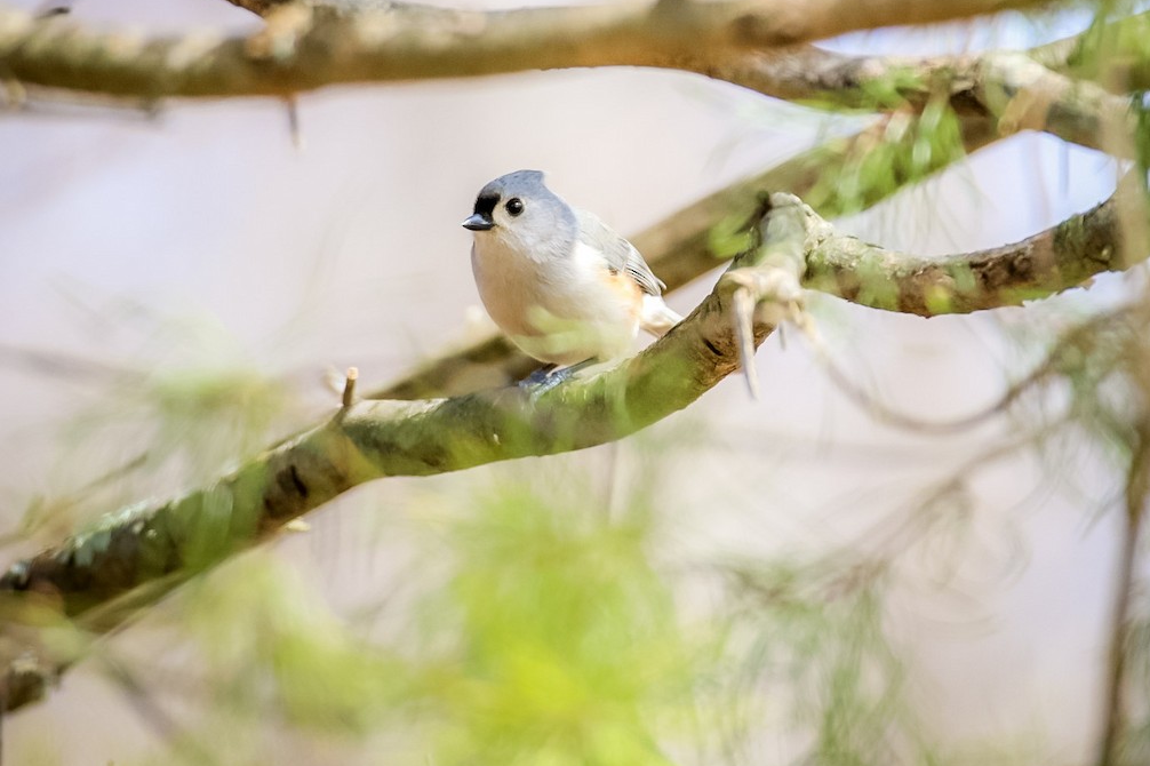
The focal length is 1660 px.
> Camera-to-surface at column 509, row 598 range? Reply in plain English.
Approximately 49.3 centimeters.
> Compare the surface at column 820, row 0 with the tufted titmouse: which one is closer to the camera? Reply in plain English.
It's the surface at column 820, row 0.
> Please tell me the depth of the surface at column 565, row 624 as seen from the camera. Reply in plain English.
I'd say 48.9 centimeters.
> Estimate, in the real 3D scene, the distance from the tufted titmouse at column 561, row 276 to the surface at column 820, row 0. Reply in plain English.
The distance is about 18.6 centimeters.
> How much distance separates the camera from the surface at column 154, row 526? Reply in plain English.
Somewhere near 62.9 centimeters.
